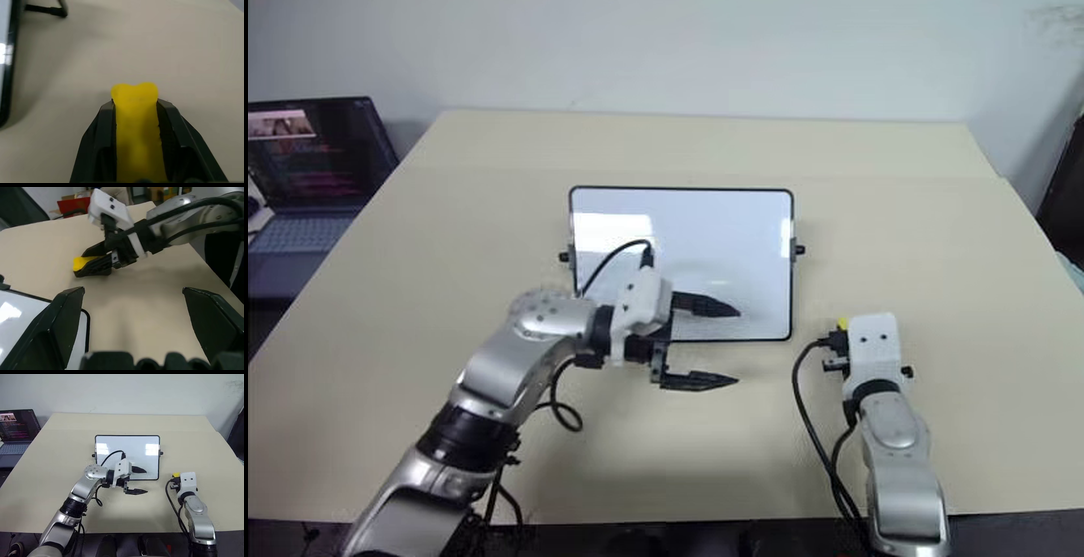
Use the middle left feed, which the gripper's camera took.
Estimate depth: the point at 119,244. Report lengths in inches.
The point at 119,244 sits about 8.5 inches away.

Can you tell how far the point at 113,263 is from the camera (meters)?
The point at 113,263 sits about 0.214 meters away.

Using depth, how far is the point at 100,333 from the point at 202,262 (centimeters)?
About 22.9 centimeters, straight-line.

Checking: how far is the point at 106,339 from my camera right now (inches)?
Close to 7.6 inches.

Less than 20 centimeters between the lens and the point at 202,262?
No.

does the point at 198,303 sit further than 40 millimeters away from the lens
Yes.

